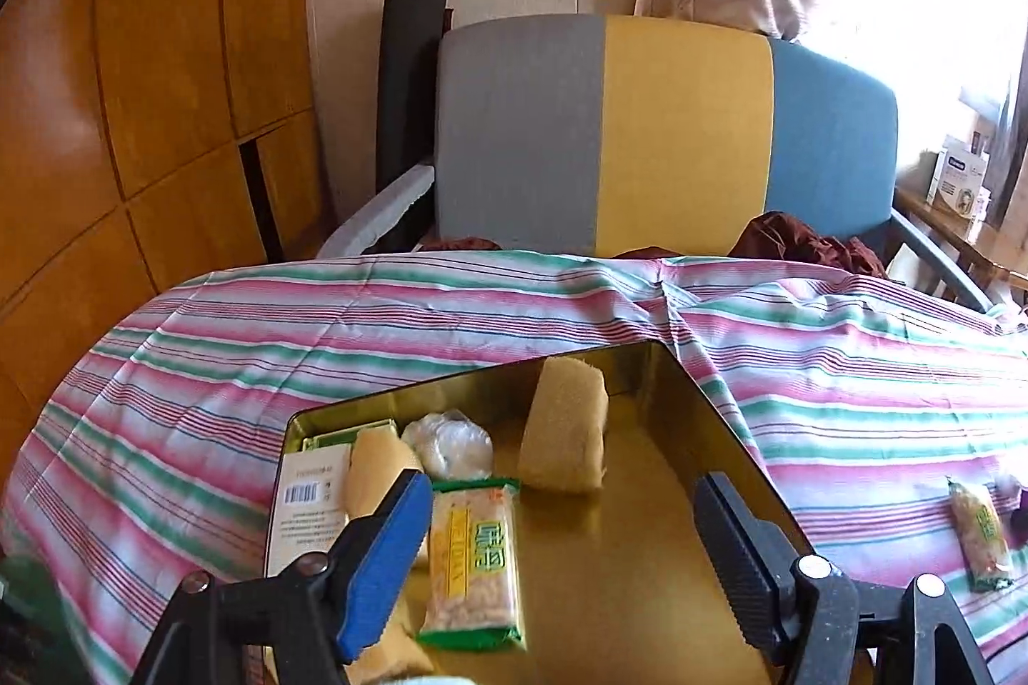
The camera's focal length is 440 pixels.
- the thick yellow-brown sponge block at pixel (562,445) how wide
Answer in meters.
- About 0.047 meters across.
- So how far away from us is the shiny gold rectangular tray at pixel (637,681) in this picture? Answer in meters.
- Maybe 0.186 meters.
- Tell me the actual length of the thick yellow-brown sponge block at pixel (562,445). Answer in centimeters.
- It measures roughly 8.7 centimeters.
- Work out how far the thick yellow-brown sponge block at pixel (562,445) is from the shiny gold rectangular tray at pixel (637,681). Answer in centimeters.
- Roughly 14.7 centimeters in a straight line.
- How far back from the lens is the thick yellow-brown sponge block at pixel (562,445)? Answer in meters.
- Somewhere near 0.258 meters.
